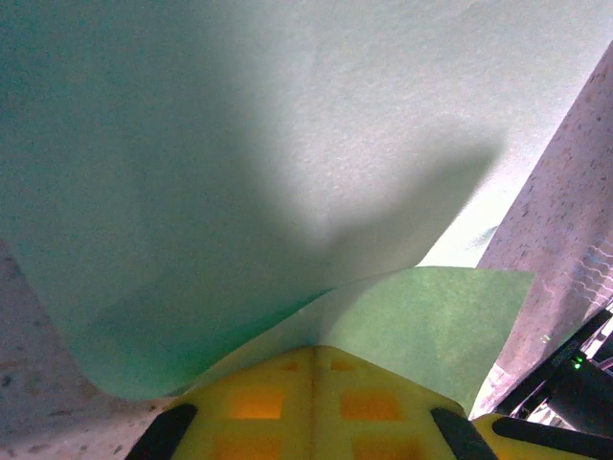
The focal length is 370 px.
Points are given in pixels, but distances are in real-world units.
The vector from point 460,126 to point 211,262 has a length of 5.9 cm.
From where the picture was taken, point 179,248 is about 5.6 cm away.
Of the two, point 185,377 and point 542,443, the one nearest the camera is point 185,377.
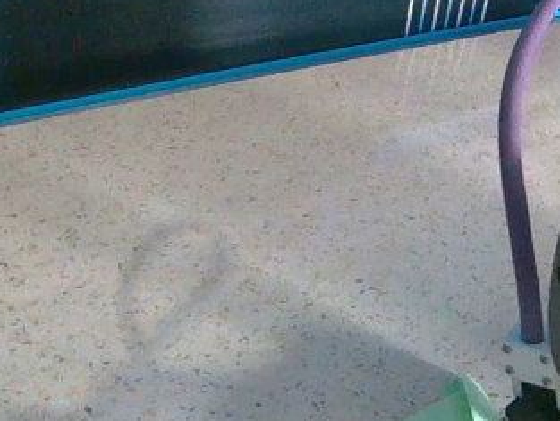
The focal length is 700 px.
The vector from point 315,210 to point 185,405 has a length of 17.9 cm.
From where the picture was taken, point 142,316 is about 37.9 cm away.
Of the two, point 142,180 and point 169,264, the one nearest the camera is point 169,264.
